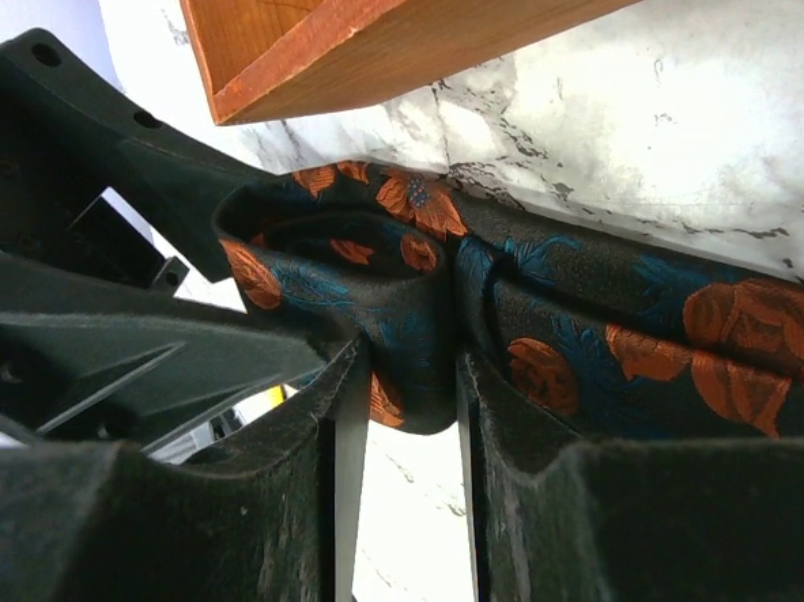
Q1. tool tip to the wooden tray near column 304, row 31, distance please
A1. I estimate 3.5 in.

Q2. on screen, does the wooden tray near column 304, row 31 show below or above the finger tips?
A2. The wooden tray near column 304, row 31 appears above the finger tips in the 2D image.

